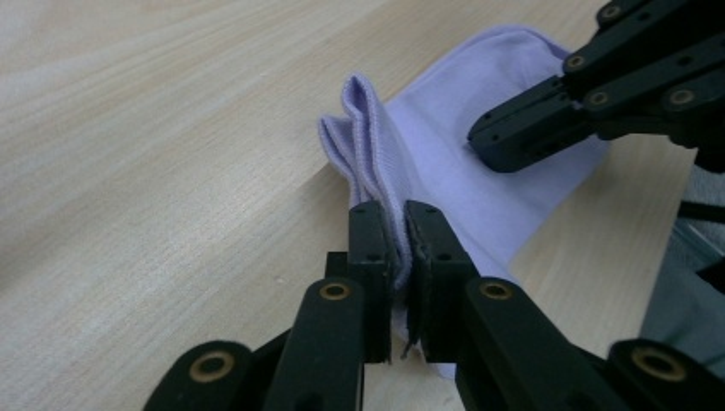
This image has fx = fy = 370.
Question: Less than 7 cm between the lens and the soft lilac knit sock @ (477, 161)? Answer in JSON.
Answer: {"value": false}

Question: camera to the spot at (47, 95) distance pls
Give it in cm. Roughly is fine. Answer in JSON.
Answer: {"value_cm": 12}

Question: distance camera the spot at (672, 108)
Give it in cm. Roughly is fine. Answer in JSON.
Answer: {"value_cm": 11}

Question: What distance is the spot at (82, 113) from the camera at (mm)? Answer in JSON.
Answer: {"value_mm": 125}

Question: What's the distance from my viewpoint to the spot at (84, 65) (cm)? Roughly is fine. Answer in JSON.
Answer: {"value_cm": 13}

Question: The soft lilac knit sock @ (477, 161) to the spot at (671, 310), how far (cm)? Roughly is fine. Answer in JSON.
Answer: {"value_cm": 17}

